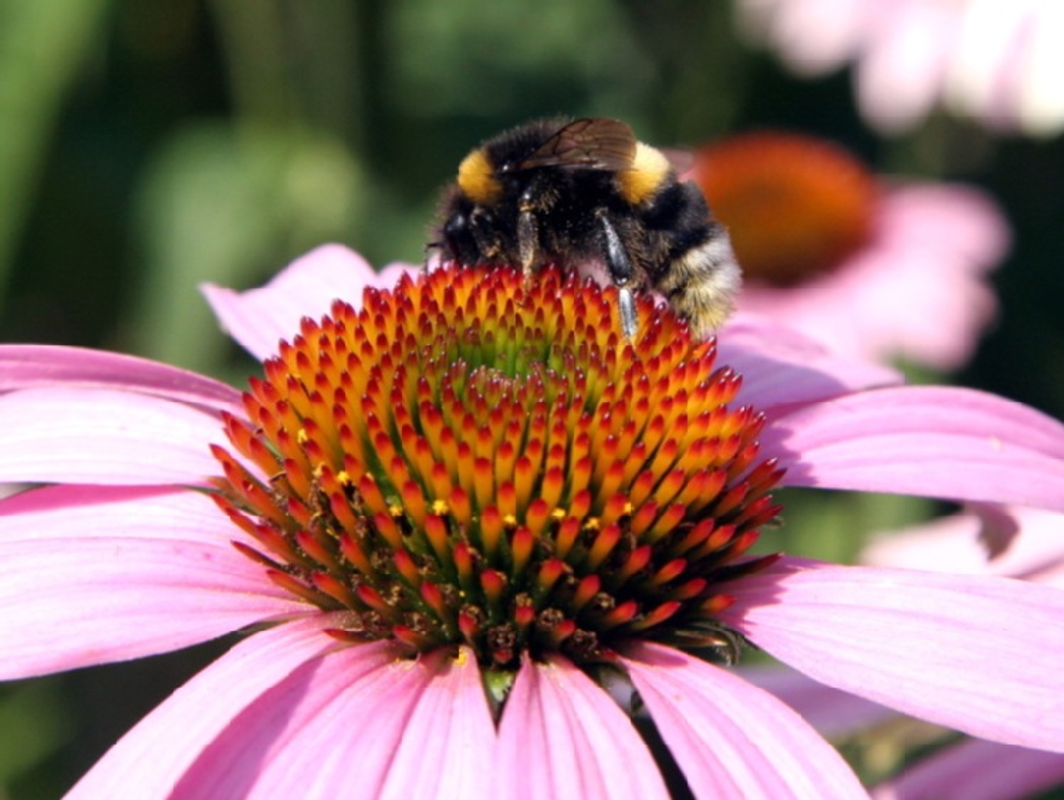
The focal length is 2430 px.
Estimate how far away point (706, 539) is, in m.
0.144
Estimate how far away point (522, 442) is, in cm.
14.6
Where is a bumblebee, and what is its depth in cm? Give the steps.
Pixel: (591, 218)
Edge pixels: (458, 172), (739, 272)
Apparent size = √((739 - 458)² + (272 - 172)²) = 298 px
Physical size ≈ 2.0 cm
Distance from the camera = focal length · physical size / apparent size = 2430 · 2.0 / 298 = 16.3 cm
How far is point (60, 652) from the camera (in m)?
0.133
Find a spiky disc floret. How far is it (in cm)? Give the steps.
Pixel: (500, 469)
Edge pixels: (219, 448), (769, 499)
Apparent size = √((769 - 219)² + (499 - 448)²) = 552 px
Physical size ≈ 3.3 cm
Distance from the camera = focal length · physical size / apparent size = 2430 · 3.3 / 552 = 14.5 cm
